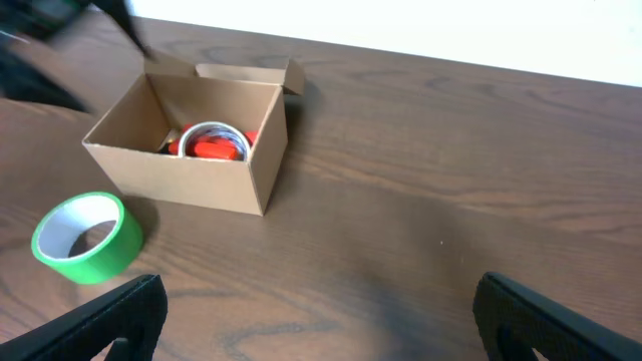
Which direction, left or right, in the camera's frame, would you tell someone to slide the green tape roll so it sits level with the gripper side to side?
right
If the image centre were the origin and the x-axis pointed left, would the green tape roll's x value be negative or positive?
positive
